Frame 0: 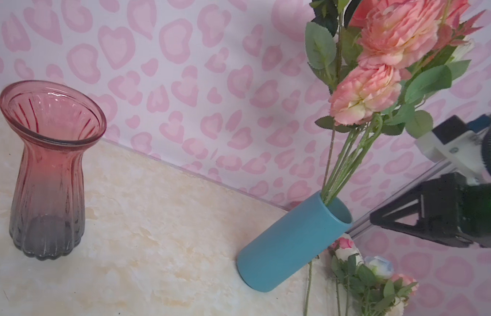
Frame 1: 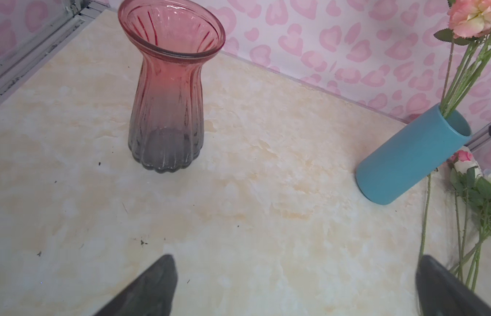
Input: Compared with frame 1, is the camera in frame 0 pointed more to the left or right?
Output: right
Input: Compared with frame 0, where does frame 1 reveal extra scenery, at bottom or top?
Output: bottom
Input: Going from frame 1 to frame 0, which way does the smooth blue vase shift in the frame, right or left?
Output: left
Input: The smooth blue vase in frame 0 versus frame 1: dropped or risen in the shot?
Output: dropped
